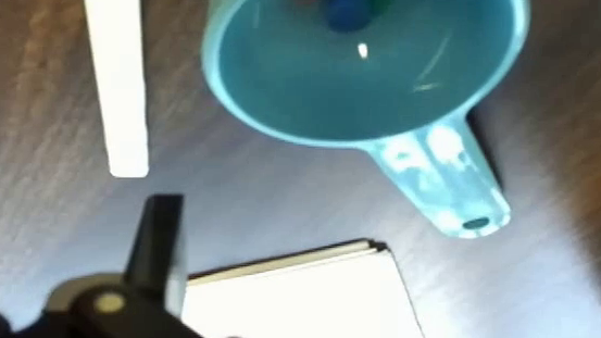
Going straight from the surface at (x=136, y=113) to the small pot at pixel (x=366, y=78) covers 2.5 inches.
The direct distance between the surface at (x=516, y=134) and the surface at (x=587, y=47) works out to 1.3 inches.
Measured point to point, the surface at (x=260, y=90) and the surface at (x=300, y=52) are 0.6 inches apart.
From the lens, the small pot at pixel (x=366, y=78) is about 7.0 inches away.
